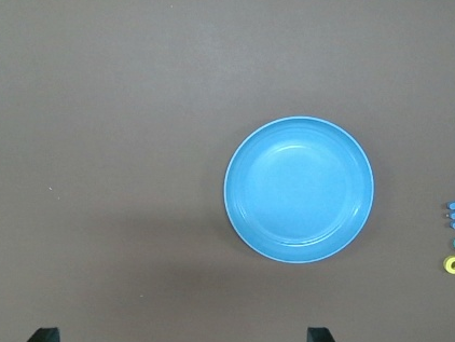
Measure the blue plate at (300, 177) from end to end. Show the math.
Physical size ≈ 19.6 cm
Opposite edges: (224, 189), (373, 189)
Size in the image = 373 − 224 = 149 px
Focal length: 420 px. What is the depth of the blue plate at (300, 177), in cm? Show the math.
Depth = focal length × physical size ÷ size in the image = 420 × 19.6 ÷ 149 = 55.2 cm
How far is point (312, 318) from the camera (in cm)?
59.6
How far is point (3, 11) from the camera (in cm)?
56.2
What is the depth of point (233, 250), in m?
0.589
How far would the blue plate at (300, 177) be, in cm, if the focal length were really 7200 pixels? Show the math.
Depth = focal length × physical size ÷ size in the image = 7200 × 19.6 ÷ 149 = 947.1 cm
